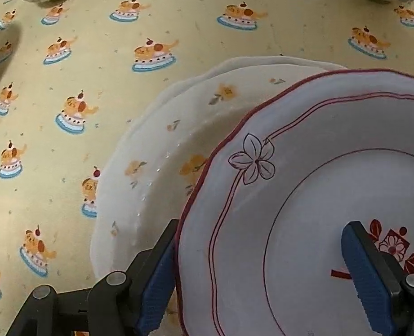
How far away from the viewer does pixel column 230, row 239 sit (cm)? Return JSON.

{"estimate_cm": 10.9}

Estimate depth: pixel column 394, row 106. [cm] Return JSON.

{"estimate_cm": 10.3}

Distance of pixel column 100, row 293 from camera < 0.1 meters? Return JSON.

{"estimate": true}

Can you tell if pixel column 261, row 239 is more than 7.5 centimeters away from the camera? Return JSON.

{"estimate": true}

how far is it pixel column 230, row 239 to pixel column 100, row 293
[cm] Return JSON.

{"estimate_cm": 5.6}

